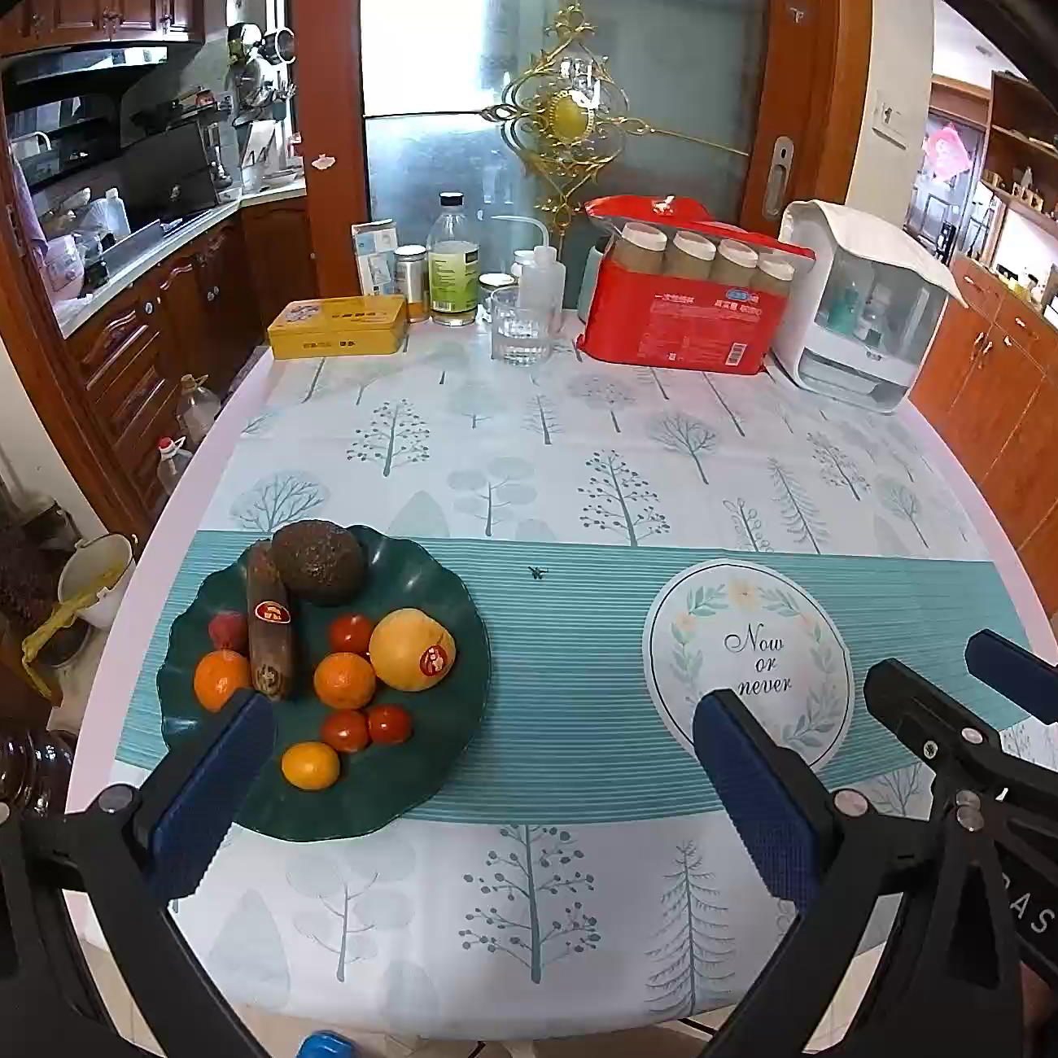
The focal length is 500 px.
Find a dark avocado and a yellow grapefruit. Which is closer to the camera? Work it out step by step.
Dark avocado: pixel (318, 562), depth ≈ 33.7 cm
Yellow grapefruit: pixel (411, 650), depth ≈ 30.2 cm
Comparison: 30.2 < 33.7
Answer: yellow grapefruit
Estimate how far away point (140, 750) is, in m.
0.291
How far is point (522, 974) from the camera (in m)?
0.216
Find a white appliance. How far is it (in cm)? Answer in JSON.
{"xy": [863, 310], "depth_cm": 50.6}
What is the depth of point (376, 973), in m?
0.213
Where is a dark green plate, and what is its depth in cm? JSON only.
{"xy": [433, 758], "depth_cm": 28.9}
